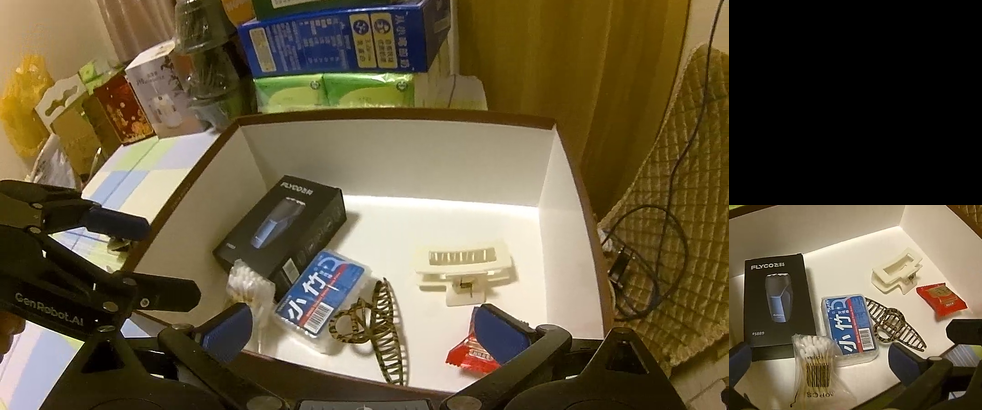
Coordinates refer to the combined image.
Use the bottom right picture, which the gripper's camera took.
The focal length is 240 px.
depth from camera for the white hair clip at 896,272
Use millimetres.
Approximately 356 millimetres
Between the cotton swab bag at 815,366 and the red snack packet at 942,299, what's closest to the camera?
The cotton swab bag
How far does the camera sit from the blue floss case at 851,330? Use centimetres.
Approximately 28.1 centimetres
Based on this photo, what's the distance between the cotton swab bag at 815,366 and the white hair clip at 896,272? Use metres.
Approximately 0.195 metres
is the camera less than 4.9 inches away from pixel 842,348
Nope
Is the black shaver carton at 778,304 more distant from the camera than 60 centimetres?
Nope
